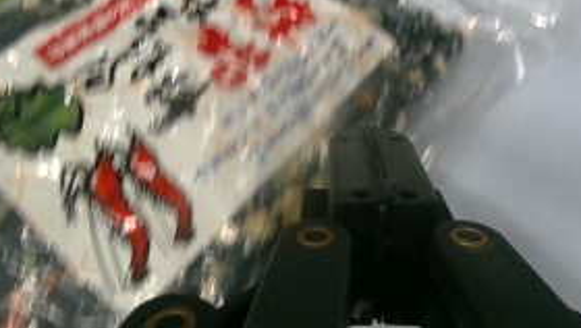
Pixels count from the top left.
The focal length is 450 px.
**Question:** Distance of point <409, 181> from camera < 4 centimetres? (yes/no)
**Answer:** no

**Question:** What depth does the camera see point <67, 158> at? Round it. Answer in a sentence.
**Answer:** The camera's distance to point <67, 158> comes out to 14 centimetres.

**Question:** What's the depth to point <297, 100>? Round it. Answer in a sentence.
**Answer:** In this image, the depth of point <297, 100> is roughly 15 centimetres.

